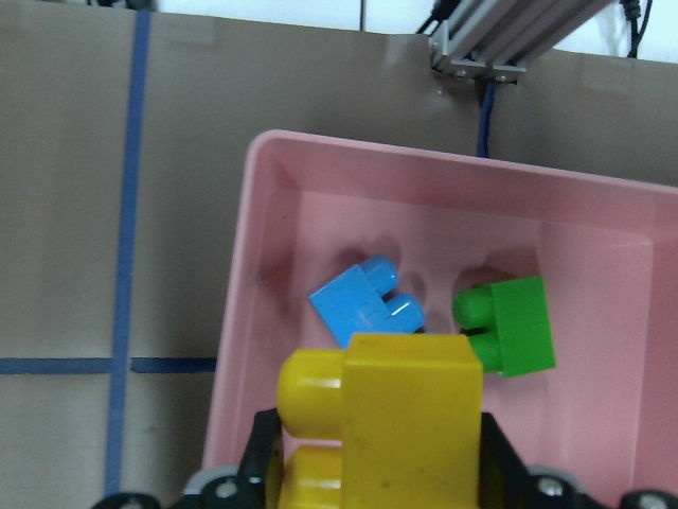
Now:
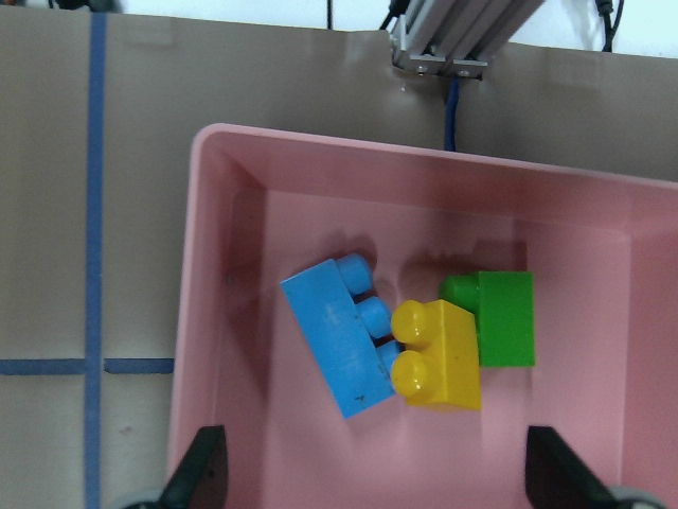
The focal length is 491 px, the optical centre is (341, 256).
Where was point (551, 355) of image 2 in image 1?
[572, 356]
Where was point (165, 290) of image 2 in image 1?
[196, 288]
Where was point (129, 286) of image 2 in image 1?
[160, 284]
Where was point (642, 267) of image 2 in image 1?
[662, 271]
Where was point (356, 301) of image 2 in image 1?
[386, 301]
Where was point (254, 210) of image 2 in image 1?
[284, 210]
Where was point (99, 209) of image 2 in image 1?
[130, 206]
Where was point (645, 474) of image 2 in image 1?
[661, 473]
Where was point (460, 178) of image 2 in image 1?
[495, 183]
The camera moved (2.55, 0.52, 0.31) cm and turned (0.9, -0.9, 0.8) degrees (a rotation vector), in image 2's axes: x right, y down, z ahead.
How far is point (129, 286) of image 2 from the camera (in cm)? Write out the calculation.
In image 1: (160, 284)
Lens distortion: small
Without the rotation = (160, 284) rotated by (-0.9, 0.9, -0.8) degrees = (169, 294)
Parallax in x = 169 − 129 = 40 px
Pixels from centre = 169 − 341 = -172 px
Depth = (focal length × move right − pixels from centre × move ahead) ÷ parallax = (491 × 2.55 − (-172) × 0.31) ÷ 40 = (1252.05 − (-53.32)) ÷ 40 = 1305.37 ÷ 40 = 32.6 cm
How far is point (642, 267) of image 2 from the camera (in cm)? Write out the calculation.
In image 1: (662, 271)
Lens distortion: small
Without the rotation = (662, 271) rotated by (-0.9, 0.9, -0.8) degrees = (674, 274)
Parallax in x = 674 − 642 = 32 px
Pixels from centre = 674 − 341 = 333 px
Depth = (focal length × move right − pixels from centre × move ahead) ÷ parallax = (491 × 2.55 − 333 × 0.31) ÷ 32 = (1252.05 − 103.23) ÷ 32 = 1148.82 ÷ 32 = 35.9 cm
